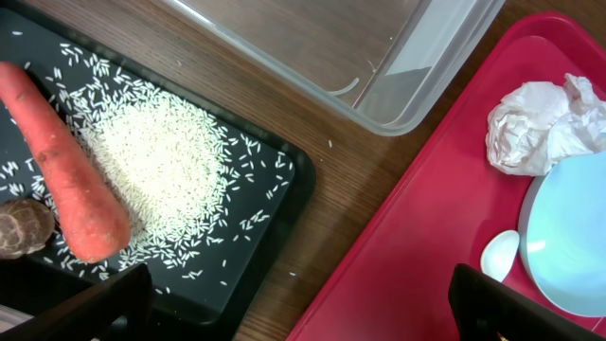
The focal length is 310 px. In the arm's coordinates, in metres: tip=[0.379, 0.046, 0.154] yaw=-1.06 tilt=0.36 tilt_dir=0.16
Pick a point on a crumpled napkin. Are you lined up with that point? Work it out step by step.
Crumpled napkin: pixel (535, 123)
Where the gripper would land: (277, 188)
Gap right in the picture ≈ 0.206 m
Gap up in the picture ≈ 0.055 m
Picture right, in the arm's axes = (cos(yaw), sin(yaw)) = (cos(-1.06), sin(-1.06)) = (0.489, -0.872)
Picture up, in the arm's axes = (-sin(yaw), cos(yaw)) = (0.872, 0.489)
Move = gap right × picture right + gap up × picture up = 0.206 × (0.489, -0.872) + 0.055 × (0.872, 0.489) = (0.149, -0.153) m
Goal = tip + move = (0.379, 0.046) + (0.149, -0.153) = (0.528, -0.107) m
Distance to move = √(0.149² + (-0.153)²) = 0.214 m
Lined up (within 0.02 m)? 0.214 ≥ 0.02, so no
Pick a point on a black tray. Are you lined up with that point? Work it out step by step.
Black tray: pixel (275, 236)
Where the gripper would land: (277, 188)
Gap right in the picture ≈ -0.002 m
Gap up in the picture ≈ -0.040 m
Picture right, in the arm's axes = (cos(yaw), sin(yaw)) = (cos(-1.06), sin(-1.06)) = (0.489, -0.872)
Picture up, in the arm's axes = (-sin(yaw), cos(yaw)) = (0.872, 0.489)
Move = gap right × picture right + gap up × picture up = -0.002 × (0.489, -0.872) + (-0.040) × (0.872, 0.489) = (-0.036, -0.018) m
Goal = tip + move = (0.379, 0.046) + (-0.036, -0.018) = (0.343, 0.028) m
Distance to move = √((-0.036)² + (-0.018)²) = 0.040 m
Lined up (within 0.02 m)? 0.040 ≥ 0.02, so no
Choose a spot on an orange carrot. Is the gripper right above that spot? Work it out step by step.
Orange carrot: pixel (65, 180)
Where the gripper would land: (277, 188)
Gap right in the picture ≈ -0.143 m
Gap up in the picture ≈ 0.013 m
Picture right, in the arm's axes = (cos(yaw), sin(yaw)) = (cos(-1.06), sin(-1.06)) = (0.489, -0.872)
Picture up, in the arm's axes = (-sin(yaw), cos(yaw)) = (0.872, 0.489)
Move = gap right × picture right + gap up × picture up = -0.143 × (0.489, -0.872) + 0.013 × (0.872, 0.489) = (-0.059, 0.131) m
Goal = tip + move = (0.379, 0.046) + (-0.059, 0.131) = (0.320, 0.177) m
Distance to move = √((-0.059)² + 0.131²) = 0.144 m
Lined up (within 0.02 m)? 0.144 ≥ 0.02, so no
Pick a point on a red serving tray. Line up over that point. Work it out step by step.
Red serving tray: pixel (407, 247)
Where the gripper would land: (277, 188)
Gap right in the picture ≈ 0.118 m
Gap up in the picture ≈ -0.057 m
Picture right, in the arm's axes = (cos(yaw), sin(yaw)) = (cos(-1.06), sin(-1.06)) = (0.489, -0.872)
Picture up, in the arm's axes = (-sin(yaw), cos(yaw)) = (0.872, 0.489)
Move = gap right × picture right + gap up × picture up = 0.118 × (0.489, -0.872) + (-0.057) × (0.872, 0.489) = (0.008, -0.131) m
Goal = tip + move = (0.379, 0.046) + (0.008, -0.131) = (0.387, -0.085) m
Distance to move = √(0.008² + (-0.131)²) = 0.131 m
Lined up already (within 0.02 m)? 0.131 ≥ 0.02, so no
